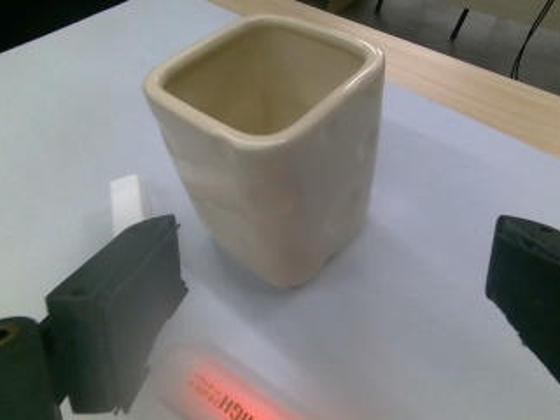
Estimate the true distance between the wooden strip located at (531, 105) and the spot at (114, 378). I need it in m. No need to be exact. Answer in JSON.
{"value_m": 0.37}
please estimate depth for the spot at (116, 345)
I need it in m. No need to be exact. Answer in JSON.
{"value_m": 0.07}
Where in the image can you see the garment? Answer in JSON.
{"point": null}
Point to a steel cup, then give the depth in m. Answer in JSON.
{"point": null, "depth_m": null}
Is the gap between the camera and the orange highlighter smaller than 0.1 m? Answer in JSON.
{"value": false}
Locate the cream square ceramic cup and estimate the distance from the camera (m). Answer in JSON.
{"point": [273, 144], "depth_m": 0.13}
